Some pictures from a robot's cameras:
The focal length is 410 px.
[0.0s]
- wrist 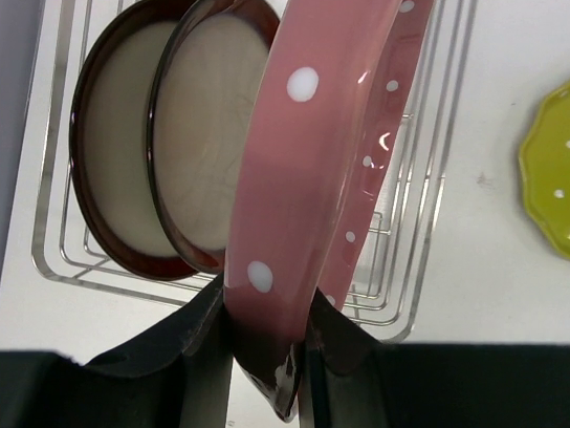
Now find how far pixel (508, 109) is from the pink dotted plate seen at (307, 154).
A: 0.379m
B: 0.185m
A
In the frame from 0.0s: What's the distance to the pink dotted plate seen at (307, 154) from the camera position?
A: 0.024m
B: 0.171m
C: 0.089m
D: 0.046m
C
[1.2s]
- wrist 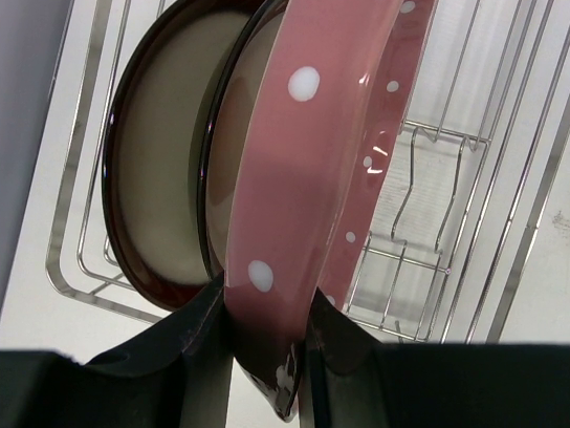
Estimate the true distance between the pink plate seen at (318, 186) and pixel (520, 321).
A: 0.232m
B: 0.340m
B
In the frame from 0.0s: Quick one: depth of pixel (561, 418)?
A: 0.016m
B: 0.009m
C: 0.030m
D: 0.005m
C
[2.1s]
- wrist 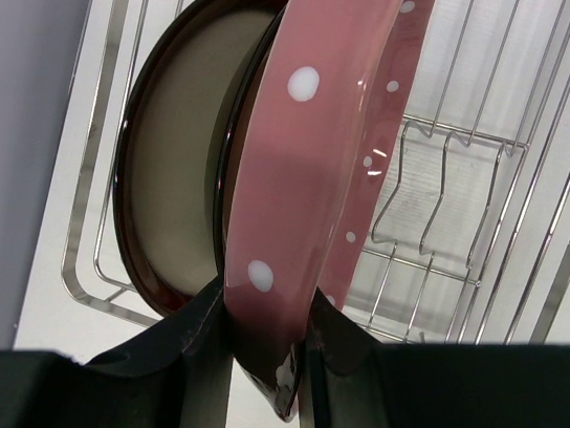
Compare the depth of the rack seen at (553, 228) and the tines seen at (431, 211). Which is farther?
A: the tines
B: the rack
A
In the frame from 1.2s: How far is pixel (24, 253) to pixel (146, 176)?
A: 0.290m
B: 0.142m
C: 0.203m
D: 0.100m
A
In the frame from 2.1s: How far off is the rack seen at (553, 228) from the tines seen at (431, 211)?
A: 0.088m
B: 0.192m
A
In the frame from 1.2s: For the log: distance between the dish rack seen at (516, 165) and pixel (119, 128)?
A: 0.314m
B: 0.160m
A
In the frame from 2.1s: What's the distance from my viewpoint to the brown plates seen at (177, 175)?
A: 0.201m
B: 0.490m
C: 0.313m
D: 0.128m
A
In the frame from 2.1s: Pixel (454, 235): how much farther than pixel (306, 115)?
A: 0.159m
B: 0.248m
B
